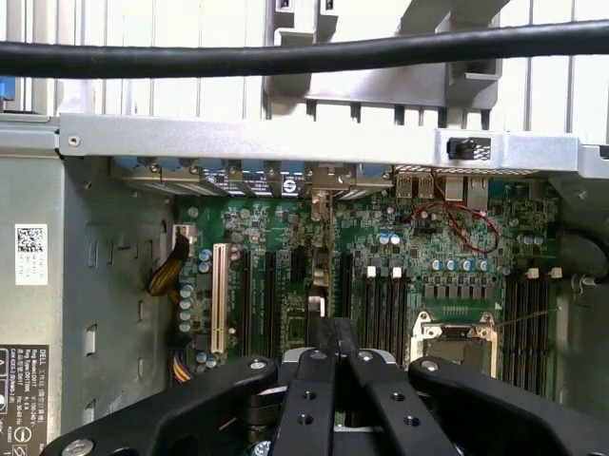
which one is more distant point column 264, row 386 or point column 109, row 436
point column 264, row 386
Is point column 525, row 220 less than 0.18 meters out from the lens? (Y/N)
N
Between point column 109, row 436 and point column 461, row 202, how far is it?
0.279 meters
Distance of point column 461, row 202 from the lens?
0.292 meters
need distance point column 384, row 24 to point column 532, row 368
0.326 meters
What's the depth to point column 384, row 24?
0.326 meters
